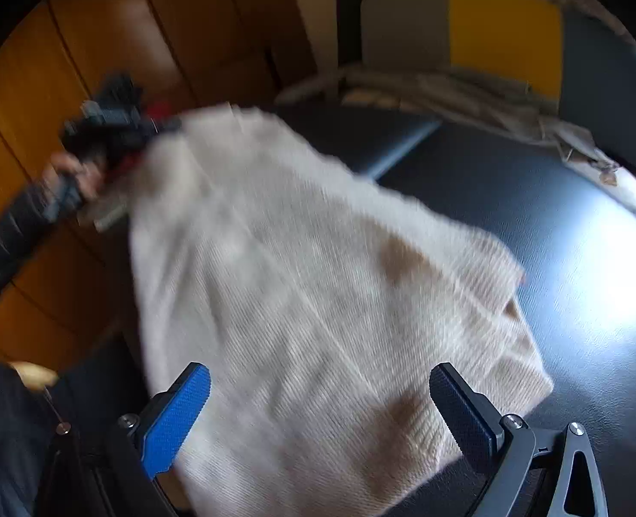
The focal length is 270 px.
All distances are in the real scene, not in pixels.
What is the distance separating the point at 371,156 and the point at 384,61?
81.7 centimetres

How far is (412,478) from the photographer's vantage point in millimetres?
108

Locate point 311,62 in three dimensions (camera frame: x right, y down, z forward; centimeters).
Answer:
(-3.5, -111.0, 119.1)

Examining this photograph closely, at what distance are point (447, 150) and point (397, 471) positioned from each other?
365mm

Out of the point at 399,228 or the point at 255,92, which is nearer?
the point at 399,228

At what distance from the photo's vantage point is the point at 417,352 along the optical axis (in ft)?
0.513

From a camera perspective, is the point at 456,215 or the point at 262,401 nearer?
the point at 262,401

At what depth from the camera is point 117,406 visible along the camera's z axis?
188 mm

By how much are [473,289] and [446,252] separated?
4.1cm

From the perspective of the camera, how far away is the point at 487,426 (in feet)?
0.190

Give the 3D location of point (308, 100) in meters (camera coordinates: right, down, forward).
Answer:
(-0.033, -0.553, 0.804)

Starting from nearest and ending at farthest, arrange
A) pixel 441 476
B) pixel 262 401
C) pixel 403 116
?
pixel 441 476 → pixel 262 401 → pixel 403 116

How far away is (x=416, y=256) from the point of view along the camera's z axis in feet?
0.639

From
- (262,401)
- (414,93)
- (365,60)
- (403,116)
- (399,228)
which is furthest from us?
(365,60)

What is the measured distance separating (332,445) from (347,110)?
539mm

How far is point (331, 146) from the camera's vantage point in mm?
379

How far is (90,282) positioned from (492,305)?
4.504ft

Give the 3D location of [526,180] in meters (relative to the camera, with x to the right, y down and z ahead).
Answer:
(0.261, -0.106, 0.248)

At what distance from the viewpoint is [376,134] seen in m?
0.378

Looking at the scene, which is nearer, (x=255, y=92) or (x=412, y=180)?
(x=412, y=180)

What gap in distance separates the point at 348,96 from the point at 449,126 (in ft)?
1.764

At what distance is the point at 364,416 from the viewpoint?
0.139 meters

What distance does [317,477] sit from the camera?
121mm
